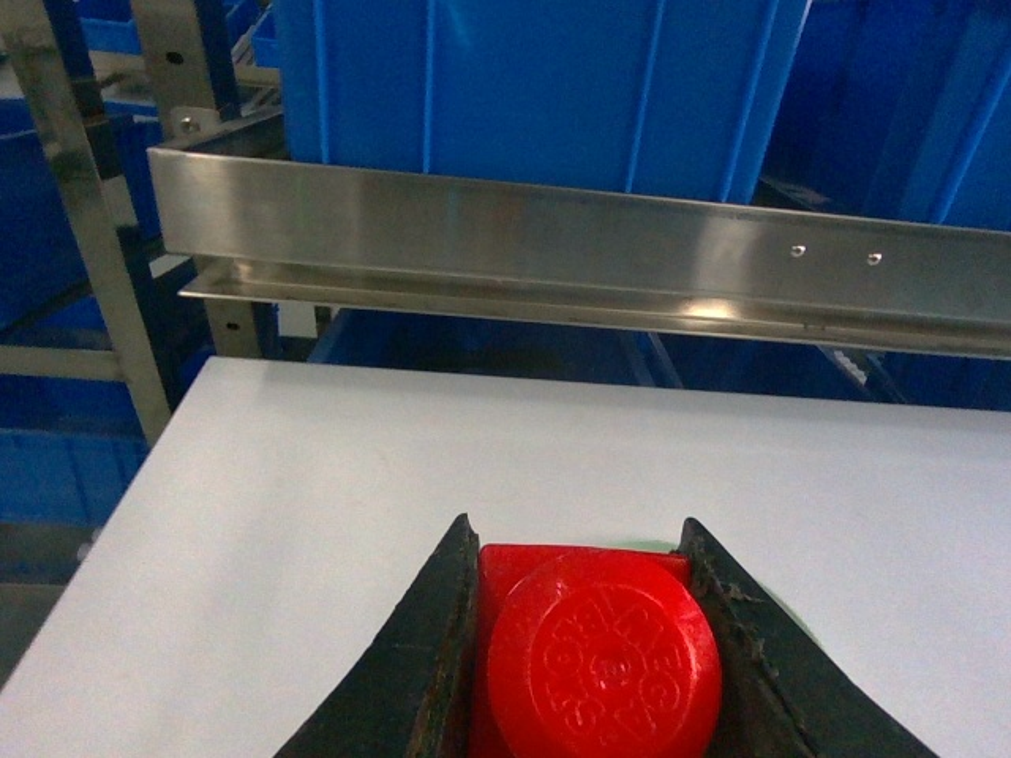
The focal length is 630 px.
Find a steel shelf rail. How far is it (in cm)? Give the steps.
Position in the image: (553, 237)
Opposite edges: (572, 325), (586, 191)
Span in the image = √((586 − 572)² + (325 − 191)²) = 135 px
True span ≈ 9.5 cm
Depth = focal length × true span ÷ span in the image = 630 × 9.5 ÷ 135 = 44.3 cm
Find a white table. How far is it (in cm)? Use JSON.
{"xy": [476, 458], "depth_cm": 46.0}
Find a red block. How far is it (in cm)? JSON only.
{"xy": [599, 654], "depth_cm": 7.1}
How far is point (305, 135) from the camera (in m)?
0.387
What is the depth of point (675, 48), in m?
0.359
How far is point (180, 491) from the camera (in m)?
0.412
